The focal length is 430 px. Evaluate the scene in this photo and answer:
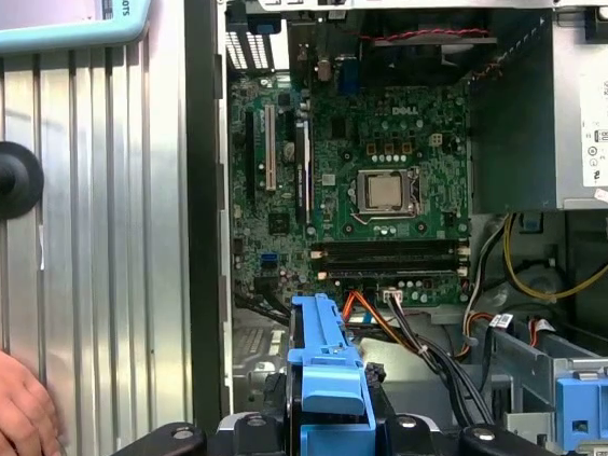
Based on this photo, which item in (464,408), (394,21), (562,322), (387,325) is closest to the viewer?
(394,21)

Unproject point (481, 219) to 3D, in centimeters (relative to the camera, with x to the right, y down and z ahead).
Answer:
(18.8, -0.9, 45.4)

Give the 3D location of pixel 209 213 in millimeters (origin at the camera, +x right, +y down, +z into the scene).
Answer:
(-63, -9, 285)

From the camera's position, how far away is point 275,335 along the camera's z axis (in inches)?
15.96

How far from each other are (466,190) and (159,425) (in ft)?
1.351

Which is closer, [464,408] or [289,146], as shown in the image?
[464,408]

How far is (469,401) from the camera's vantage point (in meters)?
0.366

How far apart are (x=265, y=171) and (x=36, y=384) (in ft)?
1.083

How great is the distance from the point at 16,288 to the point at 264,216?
284mm

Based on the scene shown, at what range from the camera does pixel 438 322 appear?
44.7 centimetres

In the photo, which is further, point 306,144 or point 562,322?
point 562,322

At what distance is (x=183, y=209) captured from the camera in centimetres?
45.6

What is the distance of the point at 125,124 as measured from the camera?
17.89 inches

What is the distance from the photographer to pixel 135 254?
456 mm

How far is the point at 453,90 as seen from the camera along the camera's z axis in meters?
0.442

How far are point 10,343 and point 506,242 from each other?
0.531 metres

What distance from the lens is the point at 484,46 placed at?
1.019 feet

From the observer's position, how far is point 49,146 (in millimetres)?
454

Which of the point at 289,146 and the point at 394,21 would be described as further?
the point at 289,146

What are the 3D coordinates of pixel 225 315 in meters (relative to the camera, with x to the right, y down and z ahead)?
(-0.053, 0.059, 0.289)

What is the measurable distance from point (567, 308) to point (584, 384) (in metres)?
0.167

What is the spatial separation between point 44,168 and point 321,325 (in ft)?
1.322

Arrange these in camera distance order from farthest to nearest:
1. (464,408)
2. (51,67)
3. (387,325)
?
(51,67) → (387,325) → (464,408)
